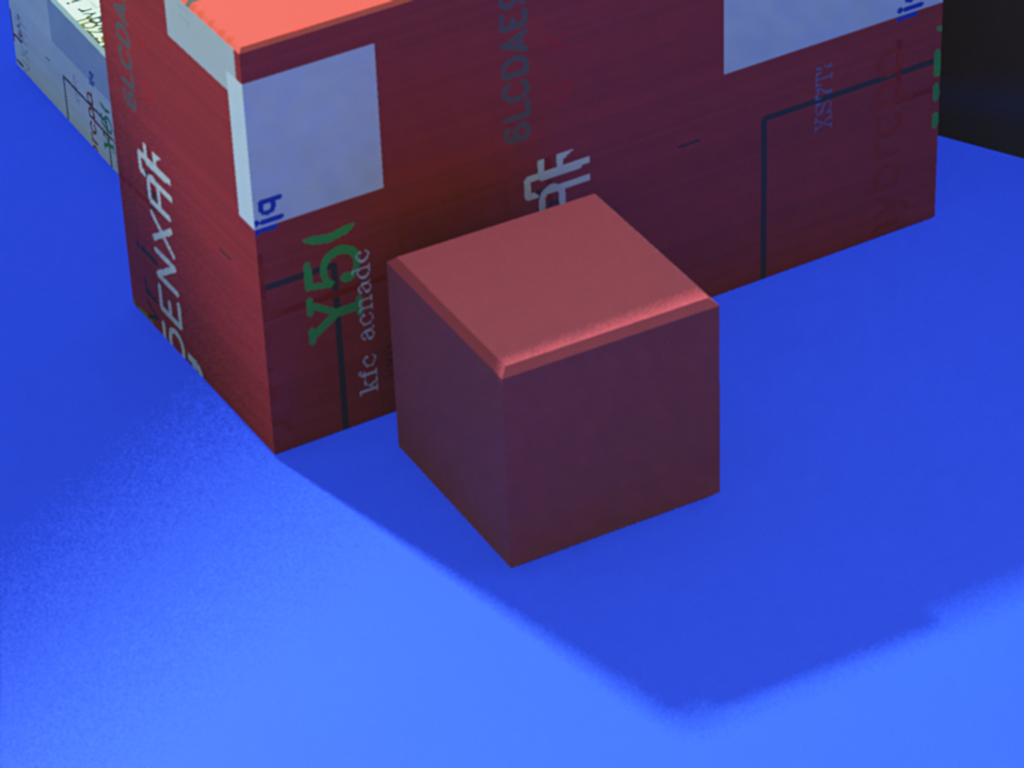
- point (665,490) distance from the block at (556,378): 0.04 m
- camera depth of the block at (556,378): 0.66 m
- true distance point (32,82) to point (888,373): 0.23 m
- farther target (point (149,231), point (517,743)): point (149,231)
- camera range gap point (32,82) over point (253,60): 0.17 m
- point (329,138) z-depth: 0.68 m
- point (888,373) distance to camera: 0.72 m
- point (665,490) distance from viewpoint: 0.68 m
